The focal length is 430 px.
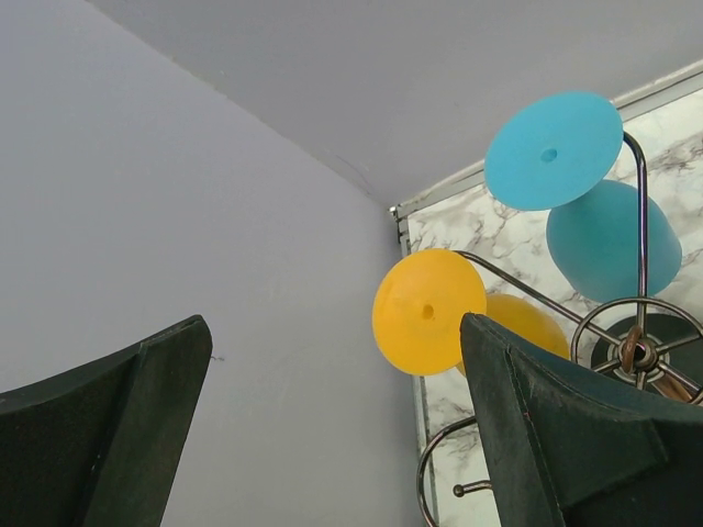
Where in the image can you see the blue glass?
(610,236)

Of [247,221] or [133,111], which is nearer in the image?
[133,111]

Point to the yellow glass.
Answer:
(428, 311)

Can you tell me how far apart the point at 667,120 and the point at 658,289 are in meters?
0.332

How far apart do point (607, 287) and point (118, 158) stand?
1.408 feet

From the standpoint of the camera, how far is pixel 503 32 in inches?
19.38

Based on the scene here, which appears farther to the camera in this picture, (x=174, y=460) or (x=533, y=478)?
(x=174, y=460)

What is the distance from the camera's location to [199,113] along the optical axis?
49.9 cm

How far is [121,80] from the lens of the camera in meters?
0.427

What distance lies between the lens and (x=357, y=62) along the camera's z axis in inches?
20.46

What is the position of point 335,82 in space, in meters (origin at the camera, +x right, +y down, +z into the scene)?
(-0.025, -0.237, 0.546)

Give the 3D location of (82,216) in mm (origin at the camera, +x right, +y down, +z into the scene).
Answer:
(-226, -44, 354)

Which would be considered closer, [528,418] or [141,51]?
[528,418]

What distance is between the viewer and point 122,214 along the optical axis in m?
0.383

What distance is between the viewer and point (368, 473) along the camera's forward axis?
1.743 feet

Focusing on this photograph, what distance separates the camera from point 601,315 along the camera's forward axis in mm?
501

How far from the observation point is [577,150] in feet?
0.754

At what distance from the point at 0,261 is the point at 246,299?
215mm

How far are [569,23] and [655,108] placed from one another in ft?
0.547
